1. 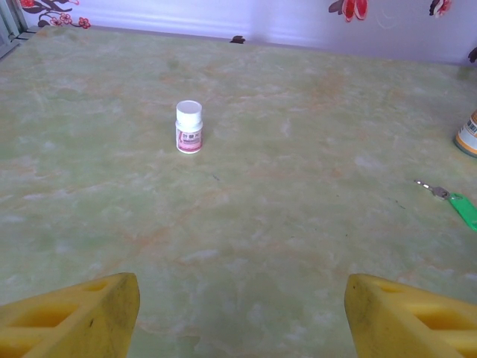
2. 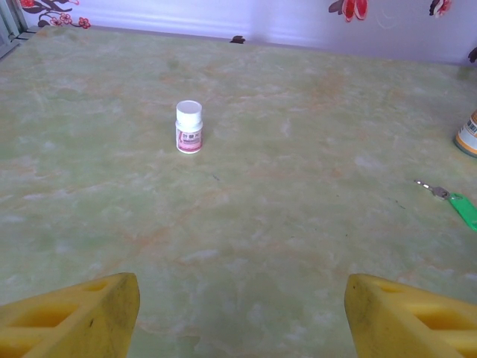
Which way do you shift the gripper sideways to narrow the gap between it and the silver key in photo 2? right
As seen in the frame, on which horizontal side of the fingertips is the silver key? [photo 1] right
